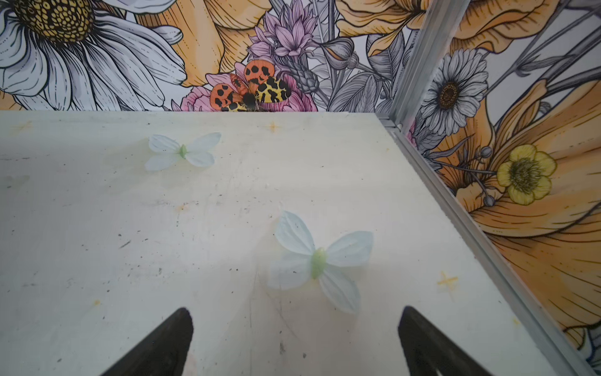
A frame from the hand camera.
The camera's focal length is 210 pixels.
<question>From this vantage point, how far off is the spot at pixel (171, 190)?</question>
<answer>About 25.4 cm.</answer>
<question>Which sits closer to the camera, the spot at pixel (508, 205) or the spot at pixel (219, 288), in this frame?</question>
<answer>The spot at pixel (219, 288).</answer>
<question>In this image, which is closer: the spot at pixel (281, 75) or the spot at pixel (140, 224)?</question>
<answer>The spot at pixel (140, 224).</answer>
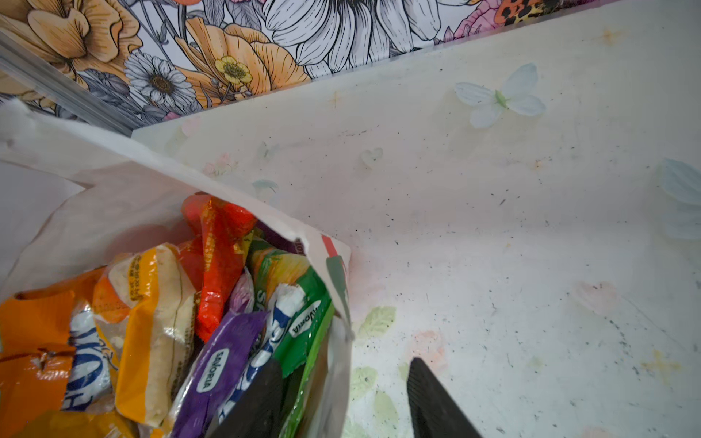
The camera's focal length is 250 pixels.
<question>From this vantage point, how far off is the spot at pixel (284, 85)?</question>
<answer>About 50.3 cm.</answer>
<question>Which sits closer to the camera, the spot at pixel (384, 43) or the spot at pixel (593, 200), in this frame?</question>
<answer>The spot at pixel (593, 200).</answer>
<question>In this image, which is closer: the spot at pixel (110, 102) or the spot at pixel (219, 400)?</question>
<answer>The spot at pixel (219, 400).</answer>
